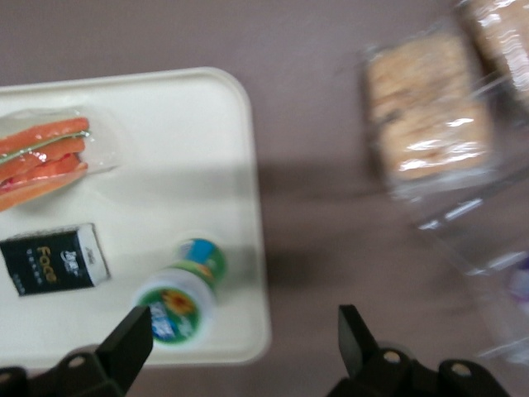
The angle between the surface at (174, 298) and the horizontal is 5°.
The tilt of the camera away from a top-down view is 14°.
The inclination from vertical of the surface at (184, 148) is 90°.
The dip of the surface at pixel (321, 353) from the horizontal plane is 0°.
